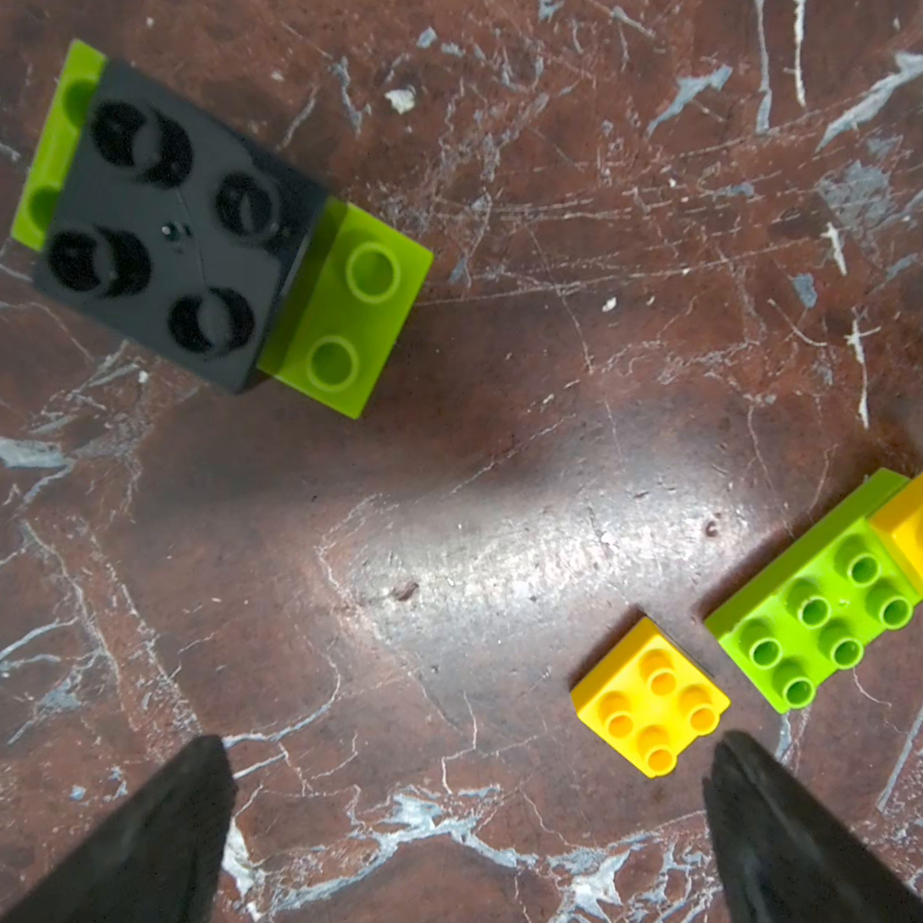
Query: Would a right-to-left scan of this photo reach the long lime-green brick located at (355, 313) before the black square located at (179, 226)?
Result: Yes.
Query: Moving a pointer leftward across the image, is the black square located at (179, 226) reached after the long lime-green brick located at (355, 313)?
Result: Yes.
